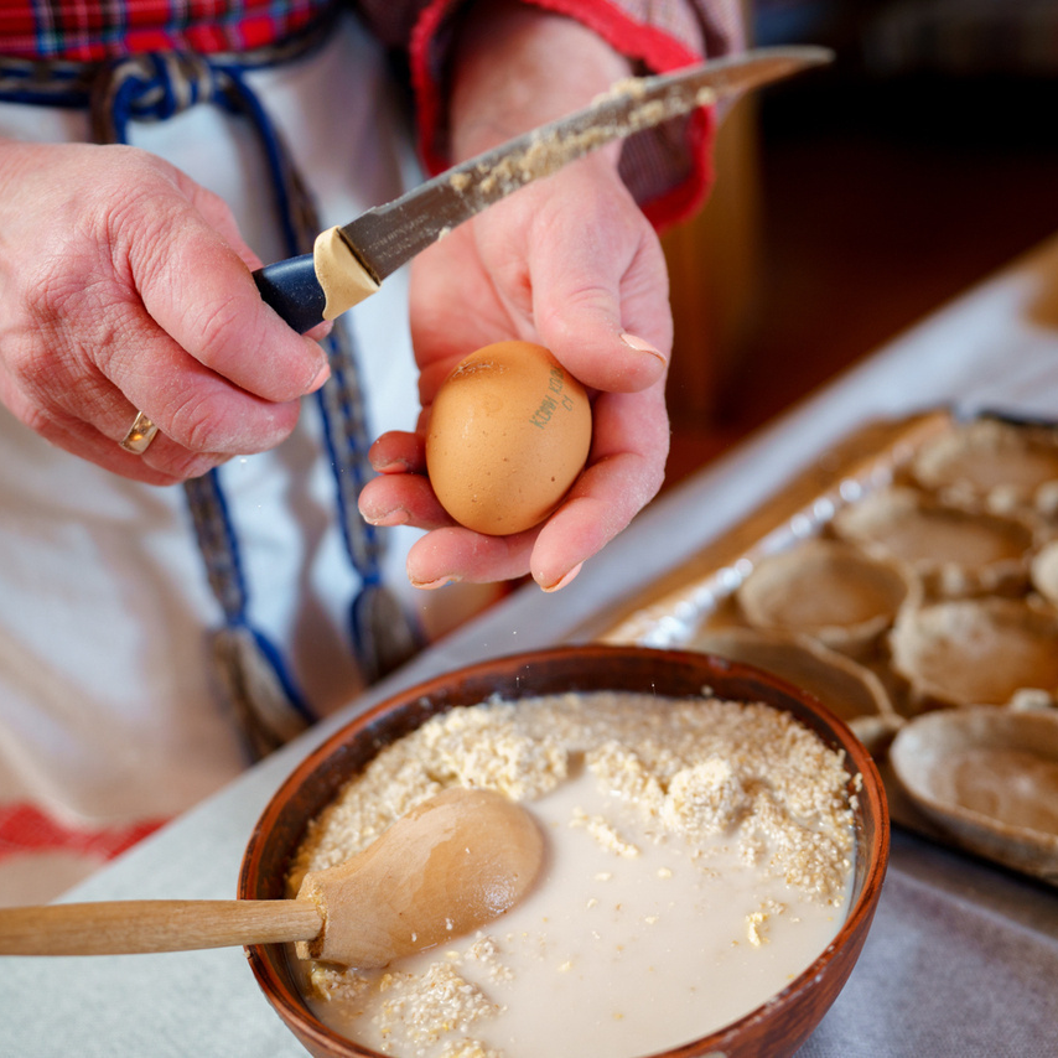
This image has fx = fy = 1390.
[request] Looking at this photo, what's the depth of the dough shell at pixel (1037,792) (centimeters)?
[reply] Close to 48 centimeters.
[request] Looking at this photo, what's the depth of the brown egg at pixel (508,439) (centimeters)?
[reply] Close to 38 centimeters.
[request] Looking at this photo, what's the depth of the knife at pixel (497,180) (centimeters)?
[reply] Close to 37 centimeters.
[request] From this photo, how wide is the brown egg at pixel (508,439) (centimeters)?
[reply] That'd be about 5 centimeters.
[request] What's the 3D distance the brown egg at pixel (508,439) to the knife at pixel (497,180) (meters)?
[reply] Roughly 0.07 meters in a straight line.
